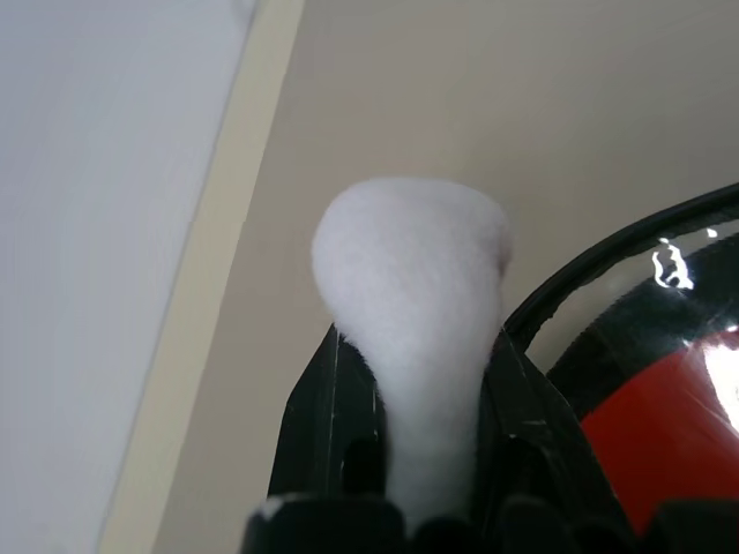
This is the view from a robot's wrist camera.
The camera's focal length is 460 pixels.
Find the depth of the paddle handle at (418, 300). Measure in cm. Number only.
6.2

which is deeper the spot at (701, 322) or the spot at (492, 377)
spot at (701, 322)

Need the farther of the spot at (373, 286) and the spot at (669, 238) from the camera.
spot at (669, 238)

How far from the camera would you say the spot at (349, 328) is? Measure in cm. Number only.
6.5

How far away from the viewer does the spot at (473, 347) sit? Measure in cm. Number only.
6.2

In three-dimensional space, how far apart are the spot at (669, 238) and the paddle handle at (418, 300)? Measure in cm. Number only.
8.6

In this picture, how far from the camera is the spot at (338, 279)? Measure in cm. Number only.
6.7

